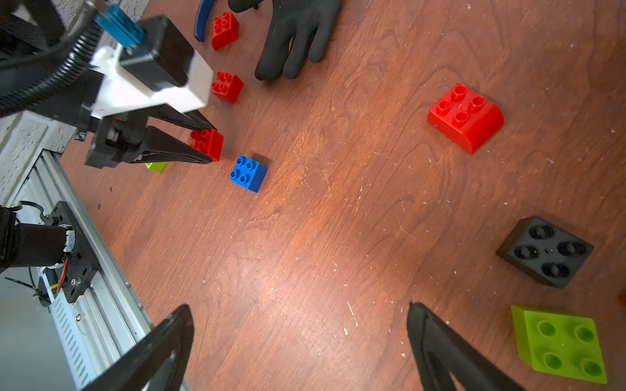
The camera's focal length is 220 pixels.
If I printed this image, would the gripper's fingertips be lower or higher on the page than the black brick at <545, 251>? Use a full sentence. In the image, the gripper's fingertips appear lower than the black brick at <545, 251>.
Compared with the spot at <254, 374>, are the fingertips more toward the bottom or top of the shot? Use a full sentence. The fingertips are nearer the top of the shot than the spot at <254, 374>.
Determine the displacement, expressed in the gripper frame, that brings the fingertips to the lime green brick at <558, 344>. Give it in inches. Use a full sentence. Along the gripper's own axes, the lime green brick at <558, 344> is offset from the fingertips by 6.0 inches to the right, 1.8 inches down and 0.7 inches forward.
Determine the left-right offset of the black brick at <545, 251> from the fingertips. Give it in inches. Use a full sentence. The lateral move that lines the hand up with the black brick at <545, 251> is 6.2 inches to the right.
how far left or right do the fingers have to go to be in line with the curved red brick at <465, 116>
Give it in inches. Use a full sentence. Seen from the wrist camera, the curved red brick at <465, 116> is offset from the fingertips by 5.1 inches to the right.
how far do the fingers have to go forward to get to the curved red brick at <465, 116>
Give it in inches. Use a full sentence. Along the gripper's pointing direction, the curved red brick at <465, 116> lies ahead of the fingertips by 4.8 inches.
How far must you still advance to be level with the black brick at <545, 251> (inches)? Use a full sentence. Only counting the approach direction, the black brick at <545, 251> is forward of the fingertip plane by 2.0 inches.
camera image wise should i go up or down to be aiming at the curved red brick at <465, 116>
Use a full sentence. From the wrist cam's viewpoint, getting the tool on the curved red brick at <465, 116> means going up.
